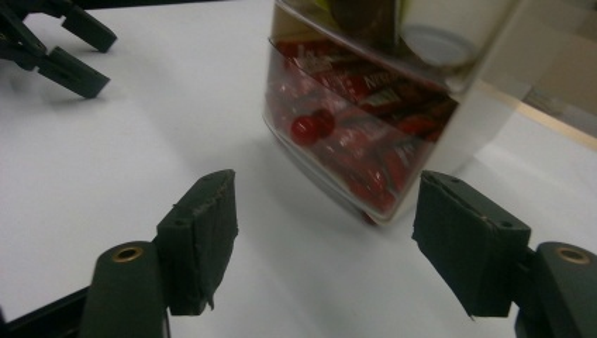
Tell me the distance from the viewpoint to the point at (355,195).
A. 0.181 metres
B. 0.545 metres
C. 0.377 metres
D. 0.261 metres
A
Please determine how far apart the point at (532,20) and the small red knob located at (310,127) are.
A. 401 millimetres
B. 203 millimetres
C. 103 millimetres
C
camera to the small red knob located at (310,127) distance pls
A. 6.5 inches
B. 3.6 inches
A
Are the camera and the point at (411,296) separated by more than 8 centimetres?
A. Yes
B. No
A
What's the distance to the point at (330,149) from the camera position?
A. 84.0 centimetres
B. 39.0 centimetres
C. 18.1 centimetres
C
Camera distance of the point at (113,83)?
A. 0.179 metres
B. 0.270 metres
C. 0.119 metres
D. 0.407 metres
B
